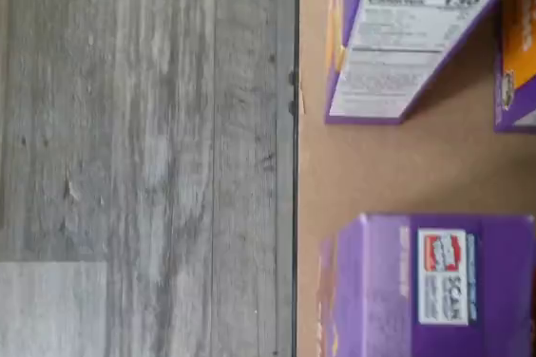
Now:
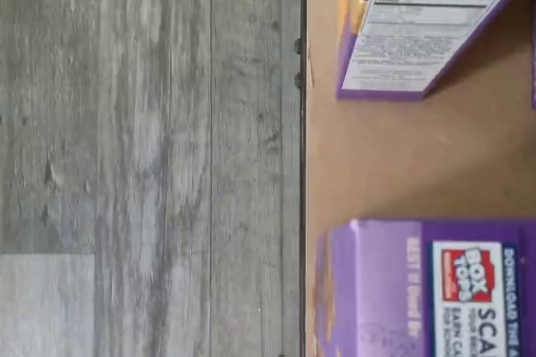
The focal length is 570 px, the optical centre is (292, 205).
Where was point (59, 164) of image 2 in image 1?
[76, 181]
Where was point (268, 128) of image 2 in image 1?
[264, 149]
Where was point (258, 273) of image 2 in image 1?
[254, 279]
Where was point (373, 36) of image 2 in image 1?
[353, 73]
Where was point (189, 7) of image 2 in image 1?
[195, 42]
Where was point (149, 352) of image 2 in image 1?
[155, 350]
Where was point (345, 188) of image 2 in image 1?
[332, 201]
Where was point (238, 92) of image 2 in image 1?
[237, 117]
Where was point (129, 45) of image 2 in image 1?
[141, 75]
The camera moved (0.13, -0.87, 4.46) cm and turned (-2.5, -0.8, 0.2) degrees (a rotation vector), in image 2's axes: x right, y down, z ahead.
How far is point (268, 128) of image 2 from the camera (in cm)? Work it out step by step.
Match in image 1: (264, 149)
Lens distortion: small
Without the rotation = (264, 149) rotated by (2.5, 0.8, -0.2) degrees = (272, 124)
Shift in x = 272 - 268 = 4 px, too small to triangulate
Estimated depth ≈ 38.3 cm
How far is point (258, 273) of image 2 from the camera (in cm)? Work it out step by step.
Match in image 1: (254, 279)
Lens distortion: small
Without the rotation = (254, 279) rotated by (2.5, 0.8, -0.2) degrees = (262, 254)
Shift in y = 254 - 273 = -19 px
Pixels from centre = 254 - 205 = 49 px
Depth = (focal length * move down - pixels from centre * move ahead) / shift = (570 * (-0.87) - 49 * 4.46) / (-19) = (-495.9 - 218.54) / (-19) = -714.44 / (-19) = 37.6 cm
